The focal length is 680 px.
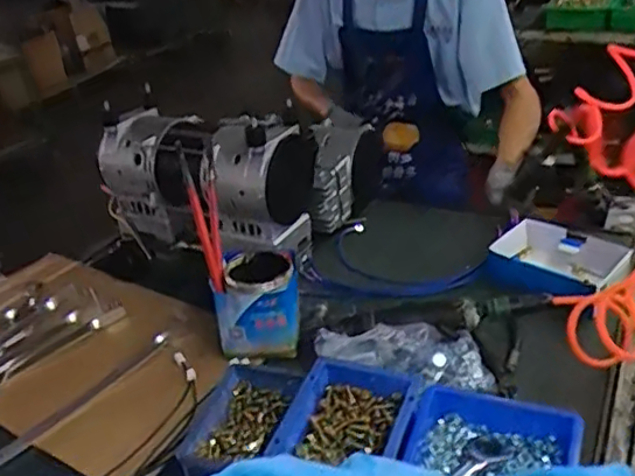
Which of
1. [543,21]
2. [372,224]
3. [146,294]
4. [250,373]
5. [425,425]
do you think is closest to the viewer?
[425,425]

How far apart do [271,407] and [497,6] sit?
0.959 metres

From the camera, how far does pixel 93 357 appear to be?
2.859 ft

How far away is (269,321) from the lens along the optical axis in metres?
0.804

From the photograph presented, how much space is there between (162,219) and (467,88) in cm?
78.4

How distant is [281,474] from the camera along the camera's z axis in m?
0.307

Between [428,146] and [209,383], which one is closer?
[209,383]

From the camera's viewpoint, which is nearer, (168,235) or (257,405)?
(257,405)

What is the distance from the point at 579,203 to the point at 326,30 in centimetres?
67.9

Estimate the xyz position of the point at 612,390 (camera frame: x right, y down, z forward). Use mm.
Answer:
(333, 172, 765)

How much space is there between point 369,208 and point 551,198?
30.6 cm

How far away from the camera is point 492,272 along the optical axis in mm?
992

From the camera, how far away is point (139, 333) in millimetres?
899

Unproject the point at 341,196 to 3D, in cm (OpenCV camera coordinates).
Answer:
(3.7, -6.5, 105.9)

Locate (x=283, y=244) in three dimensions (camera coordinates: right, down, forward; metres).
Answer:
(-0.048, 0.009, 0.937)

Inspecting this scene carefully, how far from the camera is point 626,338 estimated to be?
73.3 cm

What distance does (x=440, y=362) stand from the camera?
0.776 m

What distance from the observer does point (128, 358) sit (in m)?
0.857

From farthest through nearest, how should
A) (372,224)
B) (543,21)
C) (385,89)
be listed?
(543,21)
(385,89)
(372,224)

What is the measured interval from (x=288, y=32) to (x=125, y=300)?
827 millimetres

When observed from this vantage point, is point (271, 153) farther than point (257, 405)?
Yes

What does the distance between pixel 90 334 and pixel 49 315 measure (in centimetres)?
7.8

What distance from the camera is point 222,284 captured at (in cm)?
81.9
